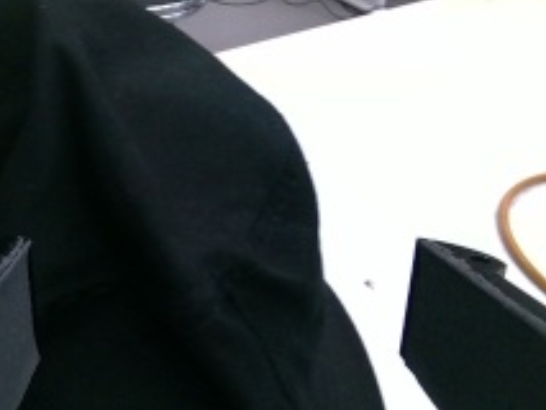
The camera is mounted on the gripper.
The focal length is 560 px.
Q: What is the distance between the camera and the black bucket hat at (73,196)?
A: Its depth is about 11.9 centimeters.
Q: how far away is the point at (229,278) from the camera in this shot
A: Approximately 13.6 centimeters.
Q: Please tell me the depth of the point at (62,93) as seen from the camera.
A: 11.7 centimeters.
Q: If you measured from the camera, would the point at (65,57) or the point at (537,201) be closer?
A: The point at (65,57) sits closer.
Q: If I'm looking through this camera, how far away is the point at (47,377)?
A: About 11.7 centimeters.
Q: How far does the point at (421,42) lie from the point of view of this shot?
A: Estimated at 60.0 centimeters.
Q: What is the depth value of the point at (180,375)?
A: 12.9 centimeters or so.
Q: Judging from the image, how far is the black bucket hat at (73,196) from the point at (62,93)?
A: Roughly 2.2 centimeters.
